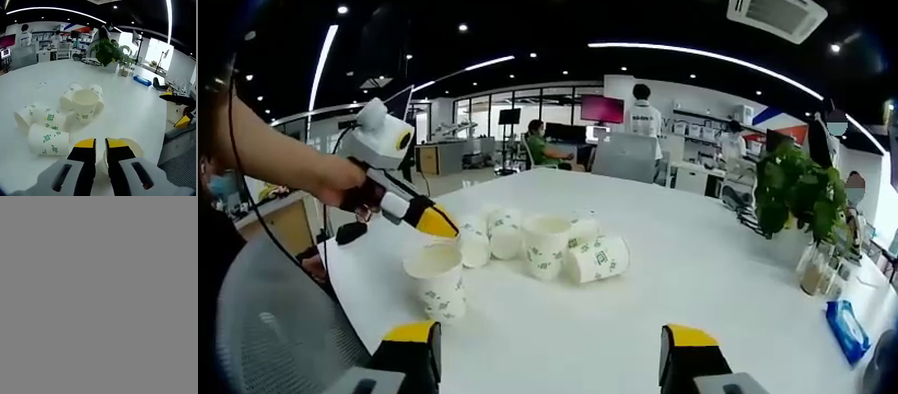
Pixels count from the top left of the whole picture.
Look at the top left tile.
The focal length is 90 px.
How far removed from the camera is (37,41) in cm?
175.9

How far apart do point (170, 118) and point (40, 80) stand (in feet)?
8.56

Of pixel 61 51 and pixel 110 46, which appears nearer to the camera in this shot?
pixel 110 46

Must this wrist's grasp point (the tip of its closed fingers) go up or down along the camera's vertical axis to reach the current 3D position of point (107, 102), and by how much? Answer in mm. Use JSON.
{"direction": "up", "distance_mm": 30}

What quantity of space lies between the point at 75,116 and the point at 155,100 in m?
0.47

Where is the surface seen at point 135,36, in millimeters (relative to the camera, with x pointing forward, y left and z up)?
(1520, -876, 1461)

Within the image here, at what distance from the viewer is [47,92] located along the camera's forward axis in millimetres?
352

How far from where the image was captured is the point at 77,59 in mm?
964

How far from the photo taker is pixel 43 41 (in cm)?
315.7

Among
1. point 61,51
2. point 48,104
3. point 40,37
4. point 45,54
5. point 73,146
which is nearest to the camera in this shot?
point 73,146

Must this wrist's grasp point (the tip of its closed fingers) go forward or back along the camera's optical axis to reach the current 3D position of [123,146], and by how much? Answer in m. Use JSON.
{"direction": "back", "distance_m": 0.049}

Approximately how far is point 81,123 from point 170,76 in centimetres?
554.3

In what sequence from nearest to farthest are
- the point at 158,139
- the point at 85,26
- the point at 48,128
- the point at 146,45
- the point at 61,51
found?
the point at 48,128, the point at 158,139, the point at 61,51, the point at 146,45, the point at 85,26

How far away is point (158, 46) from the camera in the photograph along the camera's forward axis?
11.654 feet

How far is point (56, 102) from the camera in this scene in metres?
0.31

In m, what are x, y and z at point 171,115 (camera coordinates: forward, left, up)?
(1.717, -2.036, -0.502)

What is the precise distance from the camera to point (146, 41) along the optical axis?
4.02 m

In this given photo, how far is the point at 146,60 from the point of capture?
443.3 cm

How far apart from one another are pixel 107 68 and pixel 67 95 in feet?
1.94

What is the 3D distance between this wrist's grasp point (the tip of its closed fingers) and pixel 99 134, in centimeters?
11.8

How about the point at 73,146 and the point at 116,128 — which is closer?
the point at 73,146

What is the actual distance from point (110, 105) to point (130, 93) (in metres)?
0.19

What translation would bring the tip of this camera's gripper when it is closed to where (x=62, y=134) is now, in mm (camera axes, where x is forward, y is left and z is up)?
(30, 73, -25)

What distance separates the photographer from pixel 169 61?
3.38 meters

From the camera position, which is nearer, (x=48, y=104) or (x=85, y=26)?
(x=48, y=104)

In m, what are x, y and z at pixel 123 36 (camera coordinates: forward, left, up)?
(4.599, -1.714, 4.234)

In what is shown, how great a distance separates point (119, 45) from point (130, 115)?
62.0 cm
